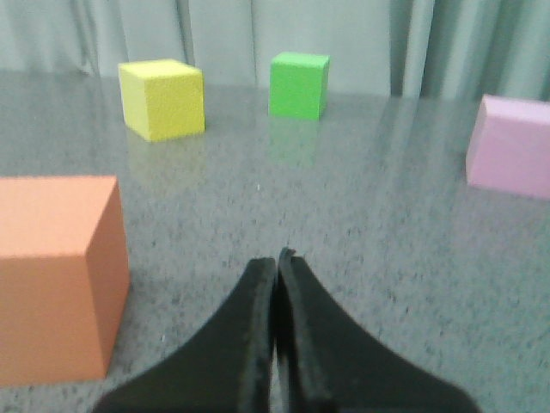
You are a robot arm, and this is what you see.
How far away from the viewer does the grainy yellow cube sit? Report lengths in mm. 398 mm
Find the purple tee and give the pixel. I can't tell, because I don't see any purple tee.
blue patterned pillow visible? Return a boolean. false
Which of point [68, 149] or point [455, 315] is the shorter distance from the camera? point [455, 315]
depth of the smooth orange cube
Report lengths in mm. 151 mm
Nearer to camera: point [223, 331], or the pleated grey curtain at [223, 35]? point [223, 331]
